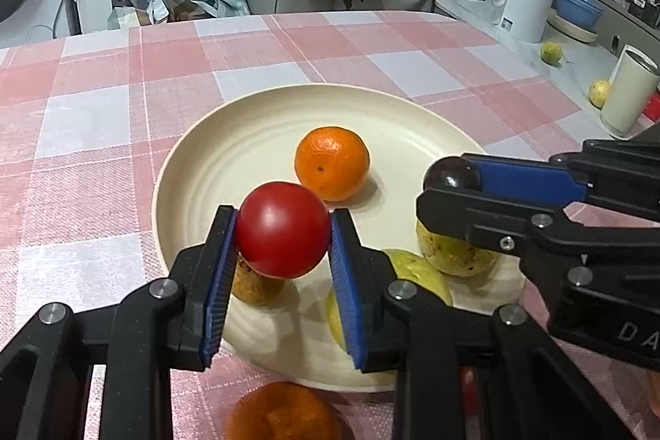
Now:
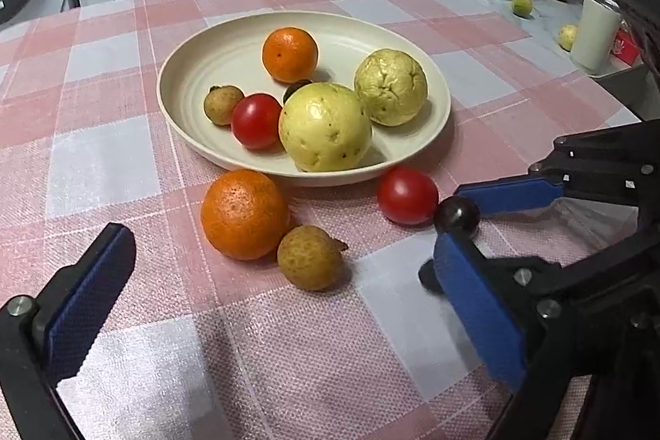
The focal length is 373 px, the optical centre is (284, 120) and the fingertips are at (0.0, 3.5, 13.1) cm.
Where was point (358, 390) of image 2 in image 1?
out of view
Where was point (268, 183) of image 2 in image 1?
[319, 414]
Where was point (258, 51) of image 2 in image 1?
[286, 143]
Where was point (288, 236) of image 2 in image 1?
out of view
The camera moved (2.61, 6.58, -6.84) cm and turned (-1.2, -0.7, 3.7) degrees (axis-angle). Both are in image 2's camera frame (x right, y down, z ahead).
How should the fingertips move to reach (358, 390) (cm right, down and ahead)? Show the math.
Same point in image 1: out of view, so can't triangulate
Estimated depth ≈ 11.9 cm
Right of the camera ≈ 3.0 cm
Down from the camera ≈ 10.9 cm
From the fingertips = (right, down, depth) − fingertips = (3.0, 10.9, 11.9) − (0.0, 3.5, 13.1) = (3.0, 7.4, -1.2) cm
If I closed now, would that point be between the fingertips? no
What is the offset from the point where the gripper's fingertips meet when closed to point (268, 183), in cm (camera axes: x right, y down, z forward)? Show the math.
Same point in image 1: (319, 414)
Lens distortion: too large to triangulate
Estimated depth ≈ 16.6 cm
Right of the camera = (x − centre x) × depth / focal length = (268 − 284) × 16.6 / 373 = -0.7 cm
Down from the camera = (y − centre y) × depth / focal length = (183 − 120) × 16.6 / 373 = 2.8 cm
From the fingertips = (right, down, depth) − fingertips = (-0.7, 2.8, 16.6) − (0.0, 3.5, 13.1) = (-0.7, -0.7, 3.5) cm
If I closed now, would that point be between the fingertips? no
